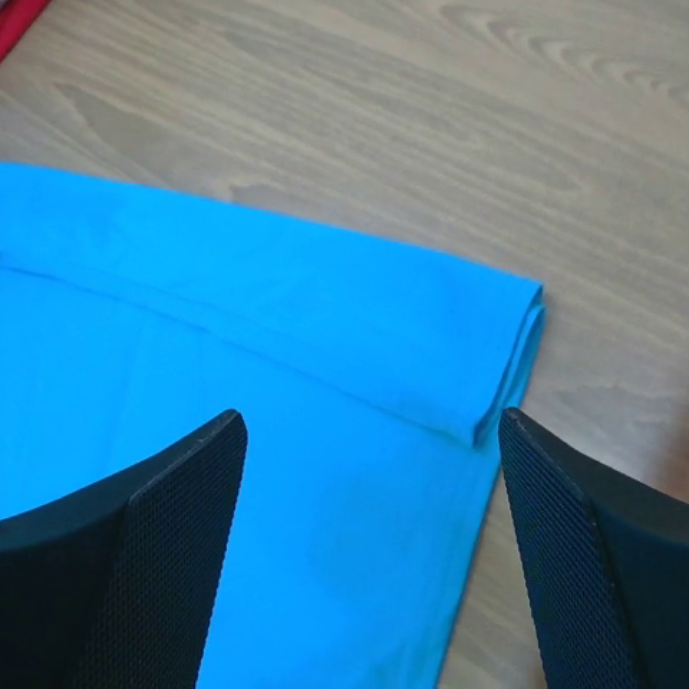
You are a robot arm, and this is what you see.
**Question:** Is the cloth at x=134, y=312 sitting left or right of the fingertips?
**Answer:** left

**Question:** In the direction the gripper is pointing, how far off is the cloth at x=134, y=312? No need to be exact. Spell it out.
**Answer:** seventeen centimetres

